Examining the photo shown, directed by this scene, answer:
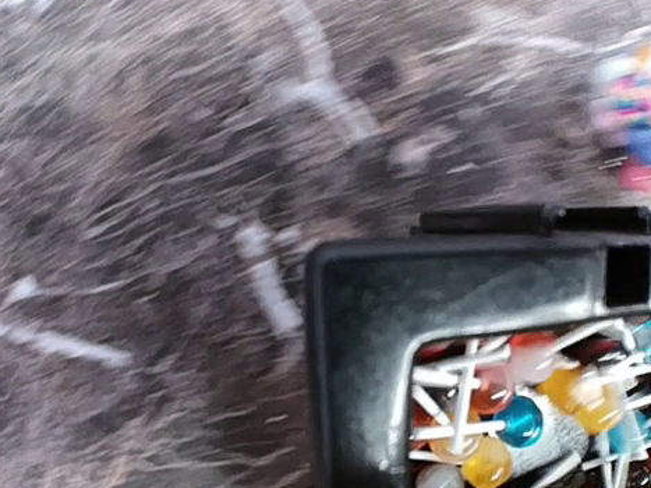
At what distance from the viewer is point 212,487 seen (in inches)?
5.68

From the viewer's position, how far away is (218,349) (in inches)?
5.89

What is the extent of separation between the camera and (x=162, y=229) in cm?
14.8

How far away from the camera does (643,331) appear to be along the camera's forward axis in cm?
12.0

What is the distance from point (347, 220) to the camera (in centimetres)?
16.5

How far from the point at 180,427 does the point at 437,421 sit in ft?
0.271

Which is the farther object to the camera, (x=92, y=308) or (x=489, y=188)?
(x=489, y=188)

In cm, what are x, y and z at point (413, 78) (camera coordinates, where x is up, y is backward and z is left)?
(6.5, -17.8, -3.4)

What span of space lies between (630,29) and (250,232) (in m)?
0.251

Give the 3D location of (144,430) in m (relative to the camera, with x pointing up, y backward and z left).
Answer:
(-0.060, -0.140, 0.060)

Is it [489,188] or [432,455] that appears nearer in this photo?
[432,455]

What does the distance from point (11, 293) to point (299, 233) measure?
99 millimetres

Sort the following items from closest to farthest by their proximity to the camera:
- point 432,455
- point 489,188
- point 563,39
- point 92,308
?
1. point 432,455
2. point 92,308
3. point 489,188
4. point 563,39

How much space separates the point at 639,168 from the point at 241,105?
181 millimetres

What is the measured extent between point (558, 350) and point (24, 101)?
0.606 ft

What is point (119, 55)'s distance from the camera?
147 mm

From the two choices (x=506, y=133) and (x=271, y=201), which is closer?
(x=271, y=201)

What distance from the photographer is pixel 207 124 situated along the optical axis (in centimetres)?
15.4

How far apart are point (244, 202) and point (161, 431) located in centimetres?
8.0

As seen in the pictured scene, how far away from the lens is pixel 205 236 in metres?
0.152

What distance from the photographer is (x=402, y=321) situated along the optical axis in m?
0.044

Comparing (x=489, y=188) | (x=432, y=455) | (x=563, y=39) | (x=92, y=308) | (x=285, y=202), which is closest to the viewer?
(x=432, y=455)

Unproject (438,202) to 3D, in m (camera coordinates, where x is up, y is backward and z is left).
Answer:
(0.016, -0.176, -0.042)
